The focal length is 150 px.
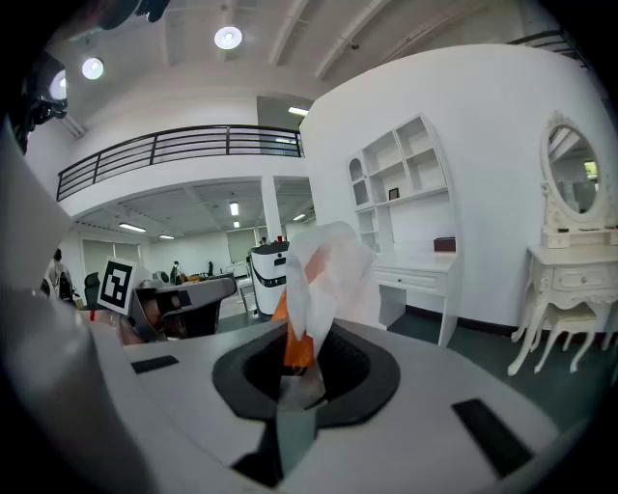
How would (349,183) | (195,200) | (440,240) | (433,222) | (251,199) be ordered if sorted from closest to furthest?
(440,240)
(433,222)
(349,183)
(195,200)
(251,199)

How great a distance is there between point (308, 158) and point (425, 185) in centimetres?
230.9

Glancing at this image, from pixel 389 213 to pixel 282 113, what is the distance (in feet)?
10.96

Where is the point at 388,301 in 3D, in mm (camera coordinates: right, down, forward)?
(860, 621, 1436)

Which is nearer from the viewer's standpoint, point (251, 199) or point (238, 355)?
point (238, 355)

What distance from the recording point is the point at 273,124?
2.68 metres

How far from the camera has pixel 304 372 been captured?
8.6 centimetres

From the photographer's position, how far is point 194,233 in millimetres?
4642

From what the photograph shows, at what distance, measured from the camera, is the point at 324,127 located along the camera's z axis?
6.787ft

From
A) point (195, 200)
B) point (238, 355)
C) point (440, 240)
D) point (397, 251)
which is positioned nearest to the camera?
point (238, 355)

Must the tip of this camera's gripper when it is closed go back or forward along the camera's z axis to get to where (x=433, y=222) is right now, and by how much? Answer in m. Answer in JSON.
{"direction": "forward", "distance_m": 1.012}

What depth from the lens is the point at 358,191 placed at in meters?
1.56

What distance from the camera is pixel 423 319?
132.5 centimetres

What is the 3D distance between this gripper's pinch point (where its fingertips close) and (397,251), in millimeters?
1637

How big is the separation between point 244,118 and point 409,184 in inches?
137.64

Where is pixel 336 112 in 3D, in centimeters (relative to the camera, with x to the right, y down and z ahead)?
(39.3, -200.9, 173.6)

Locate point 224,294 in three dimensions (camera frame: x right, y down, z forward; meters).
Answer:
(-0.118, 0.068, 0.178)

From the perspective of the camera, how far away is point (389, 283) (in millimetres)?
1034

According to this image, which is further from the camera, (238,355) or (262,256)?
(262,256)

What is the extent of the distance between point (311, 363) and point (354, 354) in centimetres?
4.1

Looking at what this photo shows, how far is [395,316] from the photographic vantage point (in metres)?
1.51

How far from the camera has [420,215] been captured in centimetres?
122.1

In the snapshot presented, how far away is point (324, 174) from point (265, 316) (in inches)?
98.61

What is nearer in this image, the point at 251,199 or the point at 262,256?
the point at 262,256

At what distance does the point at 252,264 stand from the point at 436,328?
226.9cm

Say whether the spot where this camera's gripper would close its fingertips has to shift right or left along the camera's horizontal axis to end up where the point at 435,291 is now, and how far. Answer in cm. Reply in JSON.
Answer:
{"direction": "right", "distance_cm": 78.3}

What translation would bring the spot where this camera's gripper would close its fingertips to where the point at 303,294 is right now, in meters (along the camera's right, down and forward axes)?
(0.003, -0.020, -0.014)
